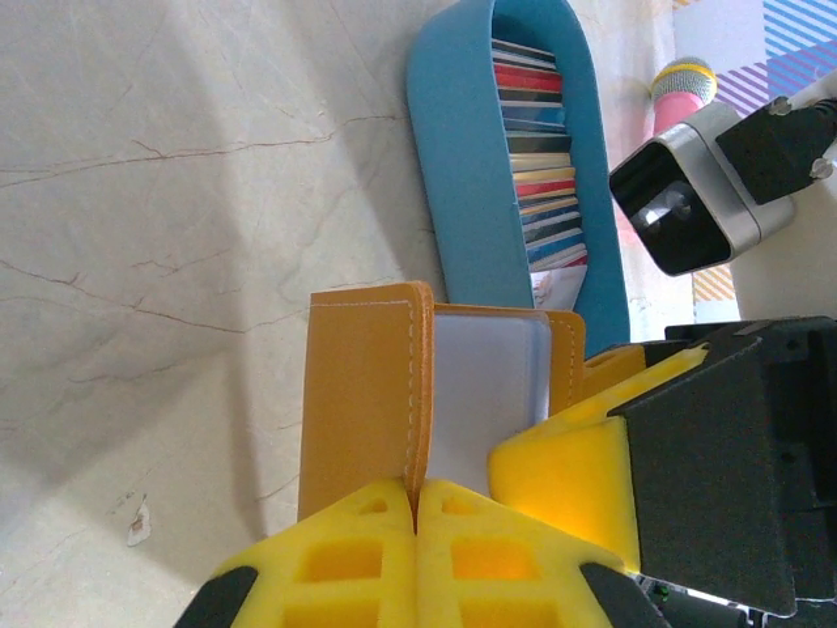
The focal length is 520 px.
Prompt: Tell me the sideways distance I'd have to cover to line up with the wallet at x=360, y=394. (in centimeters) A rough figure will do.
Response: Left by 1 centimeter.

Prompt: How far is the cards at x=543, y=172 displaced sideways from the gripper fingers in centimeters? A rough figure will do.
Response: Right by 6 centimeters.

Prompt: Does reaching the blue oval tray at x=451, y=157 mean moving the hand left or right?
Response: Right.

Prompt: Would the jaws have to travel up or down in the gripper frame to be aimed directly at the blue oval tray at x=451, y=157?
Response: Move the gripper up.

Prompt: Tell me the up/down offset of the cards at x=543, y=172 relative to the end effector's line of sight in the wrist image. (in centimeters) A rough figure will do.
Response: Up by 3 centimeters.

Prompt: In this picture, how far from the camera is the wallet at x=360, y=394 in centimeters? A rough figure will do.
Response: 10 centimeters.

